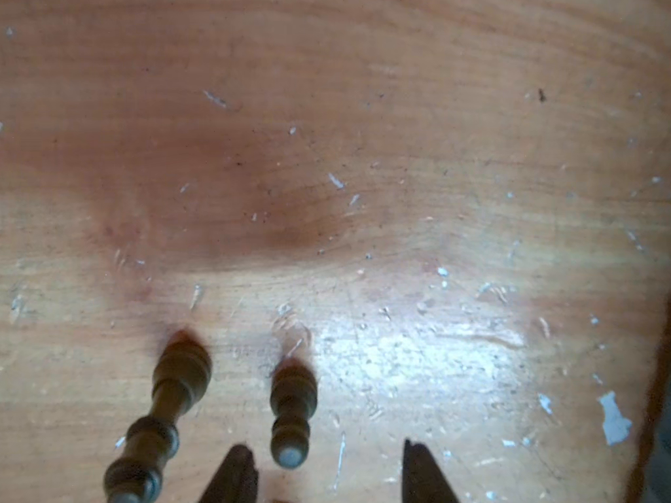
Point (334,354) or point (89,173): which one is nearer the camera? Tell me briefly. That's point (89,173).
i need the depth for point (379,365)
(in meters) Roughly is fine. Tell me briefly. Looks like 0.15 m.
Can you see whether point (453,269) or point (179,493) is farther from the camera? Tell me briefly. Point (179,493), it's more distant.
